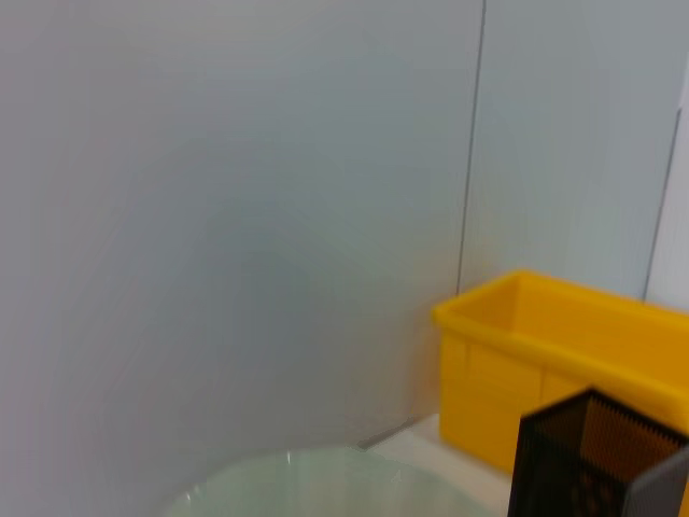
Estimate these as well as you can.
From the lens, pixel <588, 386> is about 17.7 inches away.
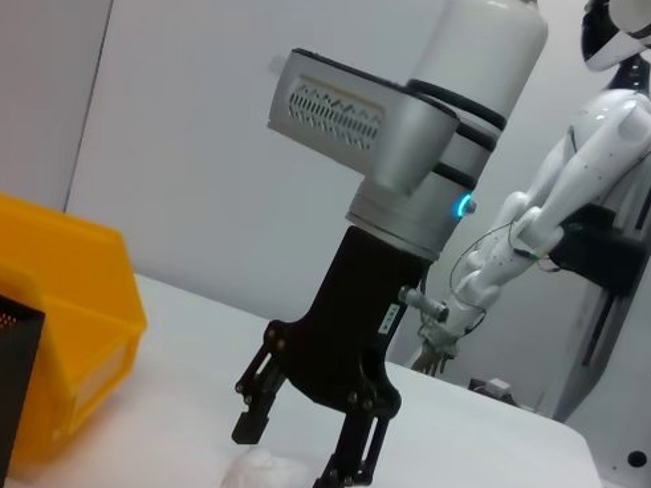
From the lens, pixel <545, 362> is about 100.6 inches away.
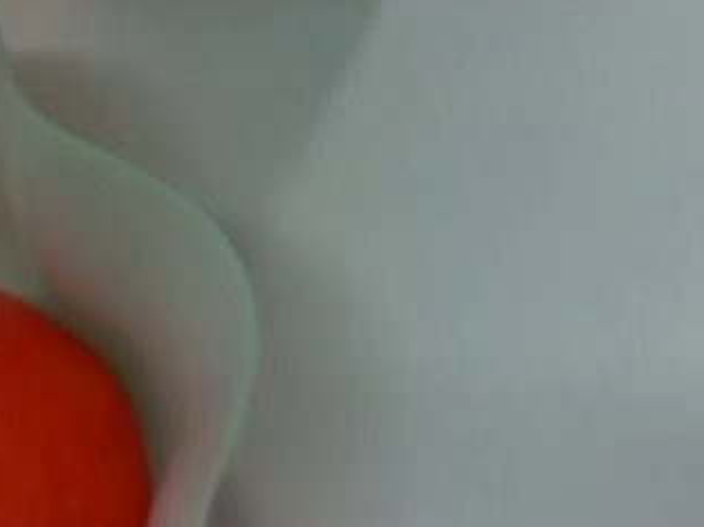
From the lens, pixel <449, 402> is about 9.4 inches away.
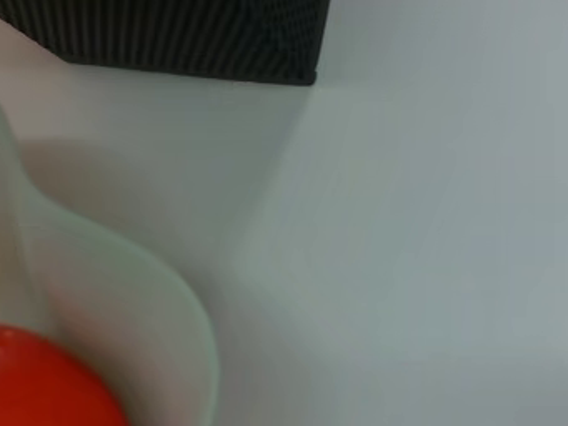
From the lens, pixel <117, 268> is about 8.4 inches away.
